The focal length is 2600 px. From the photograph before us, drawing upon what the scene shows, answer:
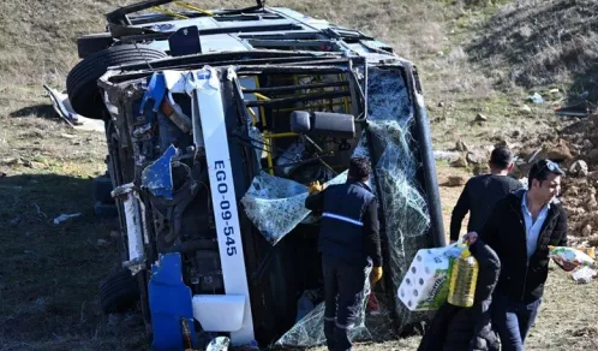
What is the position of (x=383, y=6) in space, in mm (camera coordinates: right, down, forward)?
(1740, -3468, 53528)

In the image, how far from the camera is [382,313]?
19647 millimetres

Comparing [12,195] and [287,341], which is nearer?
[287,341]

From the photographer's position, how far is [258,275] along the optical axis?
19158 mm

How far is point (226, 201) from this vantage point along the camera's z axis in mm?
19022

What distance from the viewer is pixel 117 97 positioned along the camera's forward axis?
19675 mm

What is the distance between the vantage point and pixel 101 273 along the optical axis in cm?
2530

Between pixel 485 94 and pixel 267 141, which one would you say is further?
pixel 485 94

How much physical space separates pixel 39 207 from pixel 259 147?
36.5 ft

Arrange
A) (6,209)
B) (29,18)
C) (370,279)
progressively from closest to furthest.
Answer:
1. (370,279)
2. (6,209)
3. (29,18)

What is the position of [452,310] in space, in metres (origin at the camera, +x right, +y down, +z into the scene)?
(0.83, 0.73, 14.07)

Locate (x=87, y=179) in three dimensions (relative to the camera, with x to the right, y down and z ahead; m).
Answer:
(-2.68, 0.05, 32.97)

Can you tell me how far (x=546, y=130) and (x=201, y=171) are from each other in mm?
17224

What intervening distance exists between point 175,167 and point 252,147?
60 centimetres

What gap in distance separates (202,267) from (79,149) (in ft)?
54.7

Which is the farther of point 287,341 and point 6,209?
point 6,209

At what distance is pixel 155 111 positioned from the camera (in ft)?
64.0

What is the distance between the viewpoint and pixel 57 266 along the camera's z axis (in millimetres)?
25900

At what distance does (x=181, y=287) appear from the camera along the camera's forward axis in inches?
754

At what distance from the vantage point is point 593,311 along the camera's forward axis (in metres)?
20.8

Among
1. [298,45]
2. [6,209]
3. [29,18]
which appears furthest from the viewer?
[29,18]

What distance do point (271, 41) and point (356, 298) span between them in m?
6.31

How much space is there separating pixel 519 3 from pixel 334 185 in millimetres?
32474
